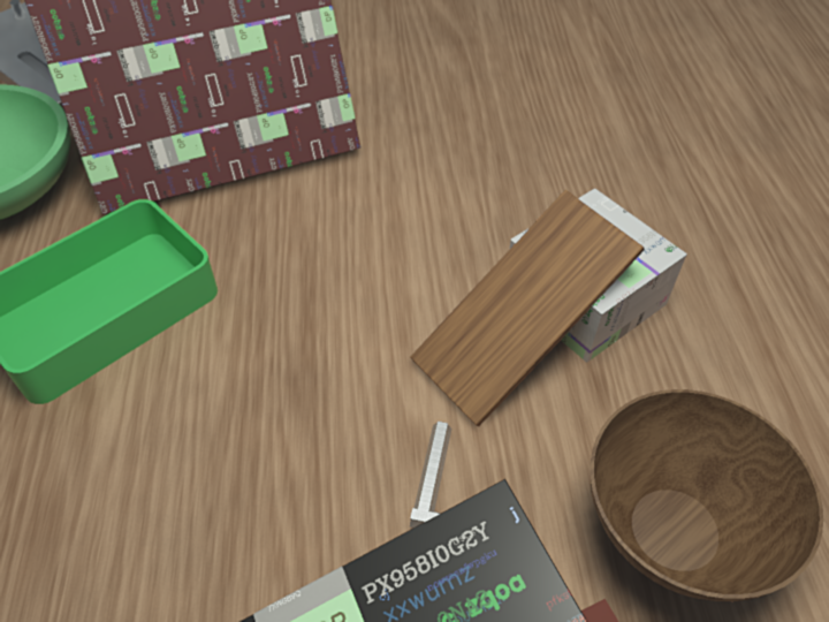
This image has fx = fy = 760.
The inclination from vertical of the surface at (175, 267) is 90 degrees.
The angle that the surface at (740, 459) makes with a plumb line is 31 degrees.
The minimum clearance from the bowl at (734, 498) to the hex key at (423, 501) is 5.7 cm.
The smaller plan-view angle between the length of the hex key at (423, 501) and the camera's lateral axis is 78 degrees.
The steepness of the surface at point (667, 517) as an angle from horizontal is 0 degrees.
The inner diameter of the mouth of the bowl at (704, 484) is 8.4 cm.
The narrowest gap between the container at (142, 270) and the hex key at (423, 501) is 14.2 cm.
